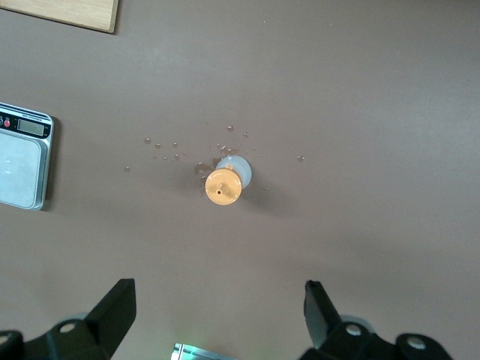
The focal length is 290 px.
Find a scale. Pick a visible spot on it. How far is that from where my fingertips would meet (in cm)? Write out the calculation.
Where the fingertips would meet: at (222, 286), depth ≈ 16.4 cm
Scale: at (25, 129), depth ≈ 57.9 cm
Forward = object depth - fingertip depth = 57.9 - 16.4 = 41.5 cm
Right of the fingertips ≈ -42.5 cm
Down from the fingertips ≈ -16.4 cm
Straight-line distance = √(forward² + right² + down²) = √(41.5² + (-42.5)² + (-16.4)²) = 61.6 cm
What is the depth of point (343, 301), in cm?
60.0
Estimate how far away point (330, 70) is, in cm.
53.0
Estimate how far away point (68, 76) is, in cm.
57.4
